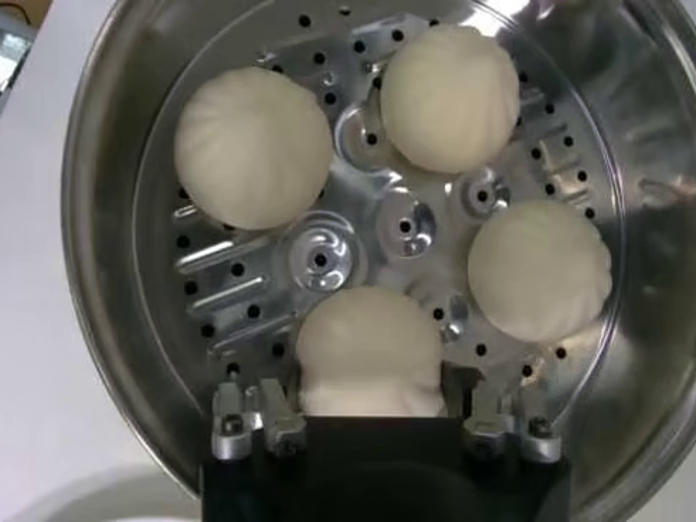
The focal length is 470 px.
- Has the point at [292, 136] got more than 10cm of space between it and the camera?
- Yes.
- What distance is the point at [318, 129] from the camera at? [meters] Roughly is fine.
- 0.22m.
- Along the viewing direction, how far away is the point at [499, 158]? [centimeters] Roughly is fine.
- 26cm.
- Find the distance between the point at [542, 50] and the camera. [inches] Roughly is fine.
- 11in.
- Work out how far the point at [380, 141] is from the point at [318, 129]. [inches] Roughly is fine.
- 2in.
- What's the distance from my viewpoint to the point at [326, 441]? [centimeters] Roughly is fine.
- 15cm.
